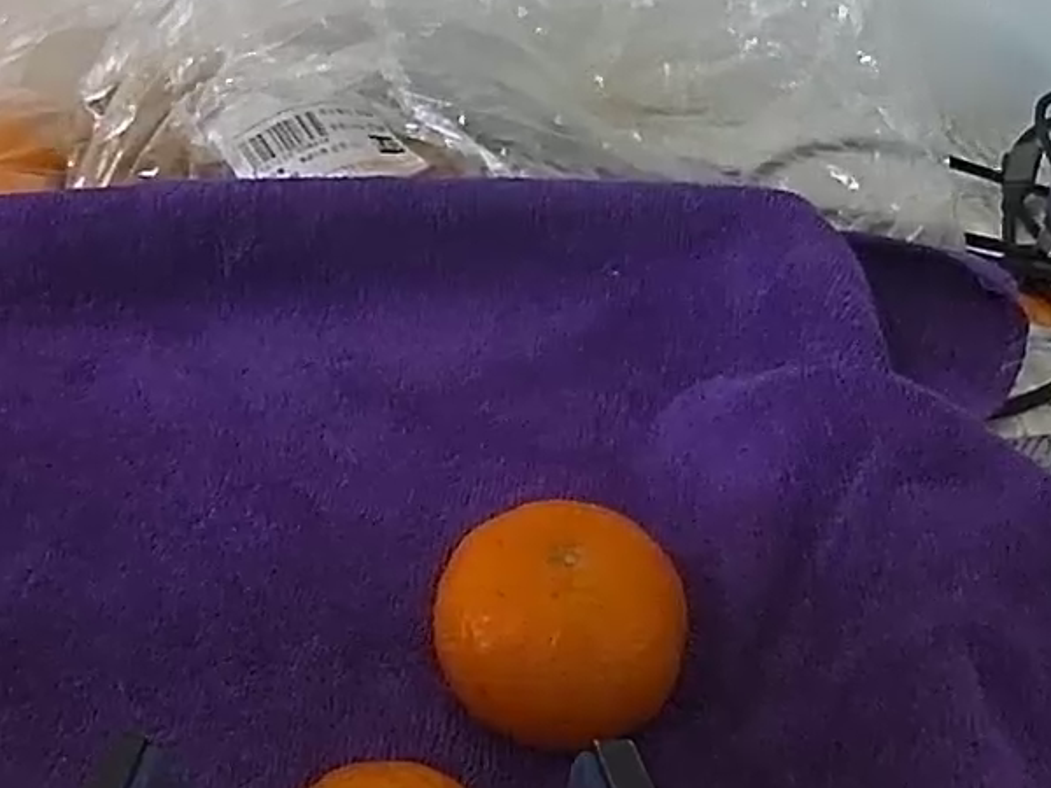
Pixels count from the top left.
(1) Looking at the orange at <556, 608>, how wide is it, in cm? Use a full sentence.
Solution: To grasp the orange at <556, 608>, the gripper must open about 4 cm.
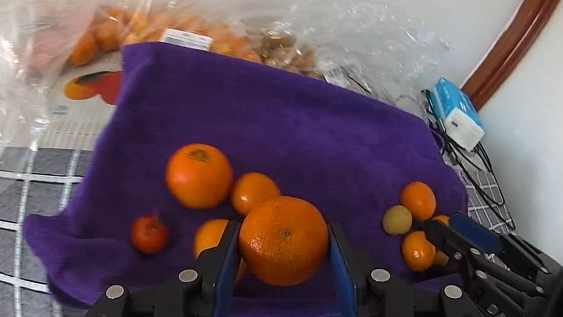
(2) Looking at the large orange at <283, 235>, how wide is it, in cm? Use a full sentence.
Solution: To grasp the large orange at <283, 235>, the gripper must open about 4 cm.
